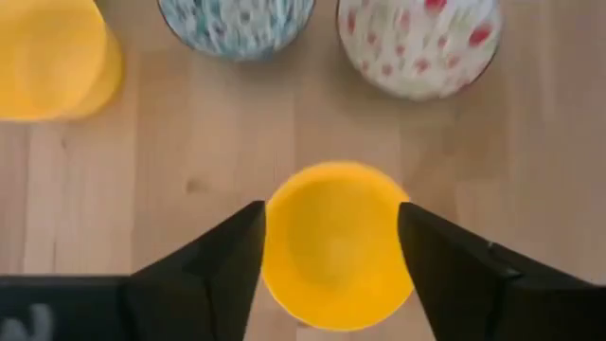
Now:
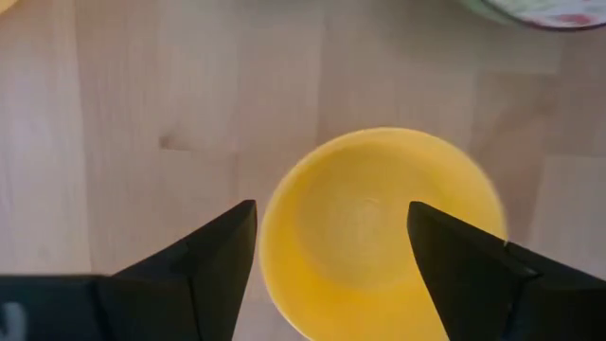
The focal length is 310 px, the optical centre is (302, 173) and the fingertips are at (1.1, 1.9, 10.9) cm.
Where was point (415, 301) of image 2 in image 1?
[378, 294]
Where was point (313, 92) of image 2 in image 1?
[290, 147]
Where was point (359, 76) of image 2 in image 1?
[320, 134]
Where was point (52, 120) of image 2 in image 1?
[114, 179]
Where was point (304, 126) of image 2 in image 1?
[285, 170]
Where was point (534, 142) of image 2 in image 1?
[447, 174]
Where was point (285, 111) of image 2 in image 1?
[272, 161]
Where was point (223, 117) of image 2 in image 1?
[230, 169]
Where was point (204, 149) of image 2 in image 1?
[217, 191]
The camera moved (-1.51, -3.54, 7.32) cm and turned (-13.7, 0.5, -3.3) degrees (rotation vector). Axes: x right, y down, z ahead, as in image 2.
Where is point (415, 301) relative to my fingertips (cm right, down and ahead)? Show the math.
Same point in image 1: (378, 294)
Lens distortion: small
Without the rotation = (378, 294) rotated by (13.7, -0.5, 3.3) degrees = (366, 218)
Disparity in y = 218 - 301 = -83 px
Pixels from centre = 218 - 173 = 45 px
Depth = (focal length · move down - pixels from centre · move ahead) / disparity = (310 · (-3.54) - 45 · 7.32) / (-83) = (-1097.4 - 329.4) / (-83) = -1426.8 / (-83) = 17.2 cm
Right of the camera = (x - centre x) · depth / focal length = (415 - 302) · 17.2 / 310 = 6.3 cm
Down from the camera = (y - centre y) · depth / focal length = (301 - 173) · 17.2 / 310 = 7.1 cm
From the fingertips = (right, down, depth) - fingertips = (6.3, 7.1, 17.2) - (1.1, 1.9, 10.9) = (5.2, 5.2, 6.3) cm
Would closing now pinch that exact spot? no
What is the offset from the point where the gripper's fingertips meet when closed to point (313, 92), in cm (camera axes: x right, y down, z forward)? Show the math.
Same point in image 1: (290, 147)
Lens distortion: small
Without the rotation = (290, 147) rotated by (13.7, -0.5, 3.3) degrees = (290, 69)
Disparity in x = 290 - 313 = -23 px
Pixels from centre = 290 - 302 = -12 px
Depth = (focal length · move right - pixels from centre · move ahead) / disparity = (310 · (-1.51) - (-12) · 7.32) / (-23) = (-468.1 - (-87.84)) / (-23) = -380.26 / (-23) = 16.5 cm
Right of the camera = (x - centre x) · depth / focal length = (313 - 302) · 16.5 / 310 = 0.6 cm
Down from the camera = (y - centre y) · depth / focal length = (92 - 173) · 16.5 / 310 = -4.3 cm
From the fingertips = (right, down, depth) - fingertips = (0.6, -4.3, 16.5) - (1.1, 1.9, 10.9) = (-0.5, -6.2, 5.6) cm
Would closing now pinch that exact spot? no
